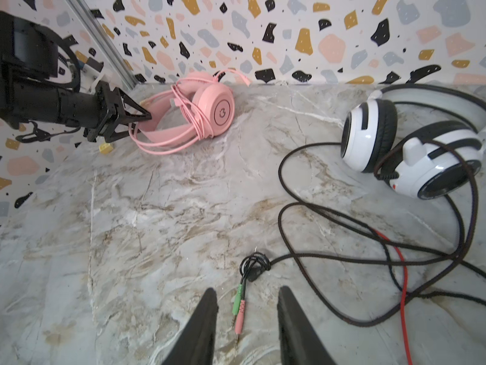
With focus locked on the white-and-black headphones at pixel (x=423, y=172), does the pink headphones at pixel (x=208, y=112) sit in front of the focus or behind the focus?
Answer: behind the focus
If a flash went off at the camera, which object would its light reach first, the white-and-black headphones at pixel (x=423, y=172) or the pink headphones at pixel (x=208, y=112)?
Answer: the white-and-black headphones
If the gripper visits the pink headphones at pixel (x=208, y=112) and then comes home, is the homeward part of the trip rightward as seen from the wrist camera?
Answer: yes
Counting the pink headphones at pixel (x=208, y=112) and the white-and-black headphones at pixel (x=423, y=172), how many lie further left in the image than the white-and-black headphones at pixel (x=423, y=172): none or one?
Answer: one
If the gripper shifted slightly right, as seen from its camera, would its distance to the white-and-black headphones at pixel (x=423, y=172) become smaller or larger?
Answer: smaller
